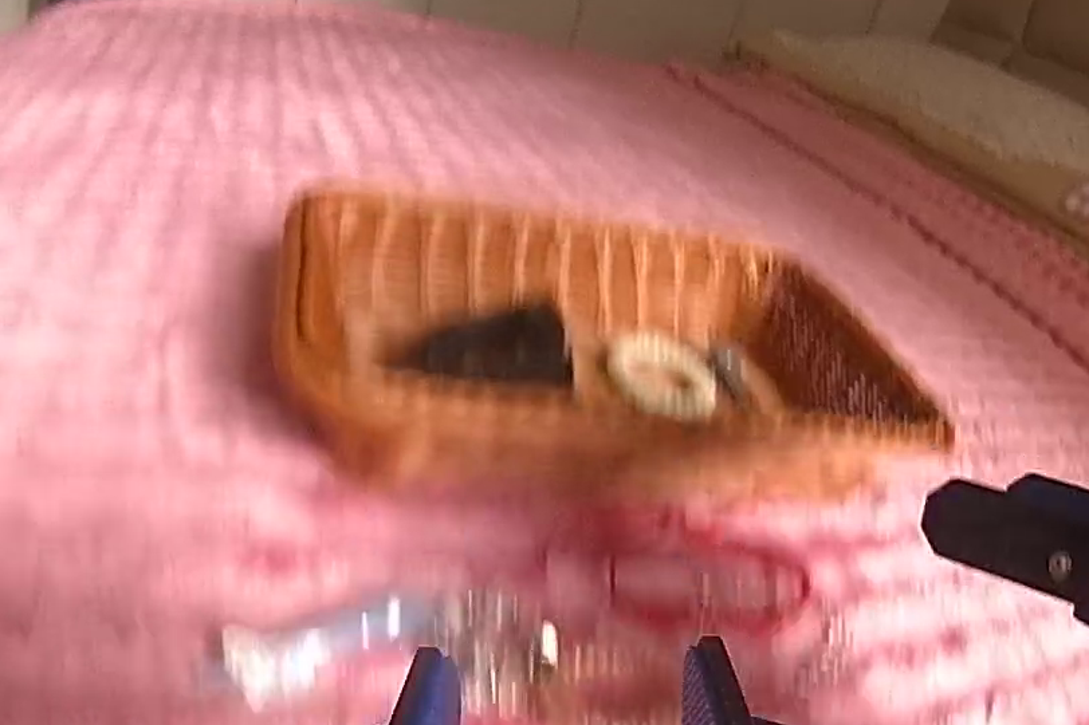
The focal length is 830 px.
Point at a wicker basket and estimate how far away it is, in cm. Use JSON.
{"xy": [376, 270], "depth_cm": 39.9}
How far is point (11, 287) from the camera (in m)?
0.34
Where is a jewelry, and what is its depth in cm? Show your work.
Pixel: (659, 373)
Opposite edges: (604, 359), (717, 392)
Size in pixels = sqrt((717 - 604)**2 + (392 - 359)**2) = 118 px
True size ~ 5.7 cm
Distance = focal length * true size / size in pixels = 830 * 5.7 / 118 = 40.1 cm
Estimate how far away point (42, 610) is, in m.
0.21
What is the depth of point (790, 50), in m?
1.48
